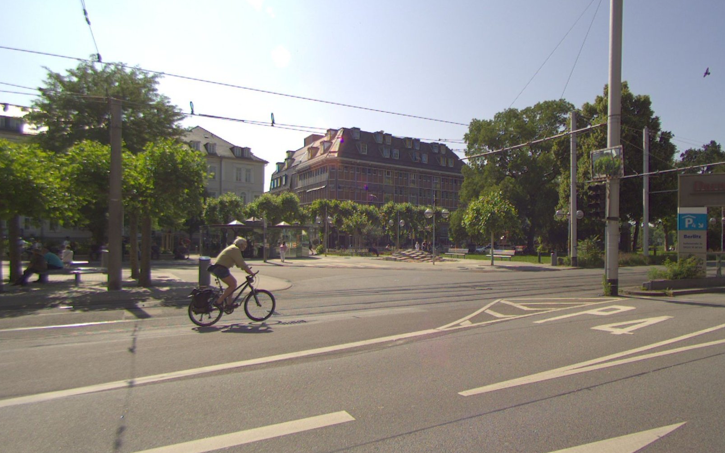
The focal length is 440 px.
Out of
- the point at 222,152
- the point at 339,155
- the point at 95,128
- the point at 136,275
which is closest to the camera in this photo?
the point at 136,275

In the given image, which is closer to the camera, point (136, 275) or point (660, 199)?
point (136, 275)

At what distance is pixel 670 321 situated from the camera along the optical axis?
829 cm

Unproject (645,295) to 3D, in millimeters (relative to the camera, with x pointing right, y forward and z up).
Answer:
(8310, 12413, -1948)

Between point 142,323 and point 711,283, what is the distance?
18.3m

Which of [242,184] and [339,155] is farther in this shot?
[339,155]

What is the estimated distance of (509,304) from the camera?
11.0 metres

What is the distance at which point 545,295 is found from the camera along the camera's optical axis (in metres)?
12.8

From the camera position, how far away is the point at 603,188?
1322 cm

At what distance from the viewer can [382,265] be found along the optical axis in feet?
96.5

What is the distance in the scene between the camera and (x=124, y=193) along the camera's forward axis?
16213 millimetres

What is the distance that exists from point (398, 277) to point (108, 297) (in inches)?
436

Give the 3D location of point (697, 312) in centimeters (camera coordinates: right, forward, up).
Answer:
(748, 938, -184)

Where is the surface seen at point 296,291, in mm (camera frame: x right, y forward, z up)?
(-2188, 14993, -2096)

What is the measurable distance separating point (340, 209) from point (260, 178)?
24.0 metres

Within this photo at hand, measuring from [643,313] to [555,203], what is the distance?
35.5 meters

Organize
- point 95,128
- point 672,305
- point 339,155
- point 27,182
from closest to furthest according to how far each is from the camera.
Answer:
point 672,305
point 27,182
point 95,128
point 339,155

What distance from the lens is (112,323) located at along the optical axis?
995 cm

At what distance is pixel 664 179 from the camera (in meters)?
35.0

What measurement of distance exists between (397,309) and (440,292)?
3.80m

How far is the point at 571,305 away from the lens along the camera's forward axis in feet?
34.5

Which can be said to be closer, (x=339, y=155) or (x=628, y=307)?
(x=628, y=307)

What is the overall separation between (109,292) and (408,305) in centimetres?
952
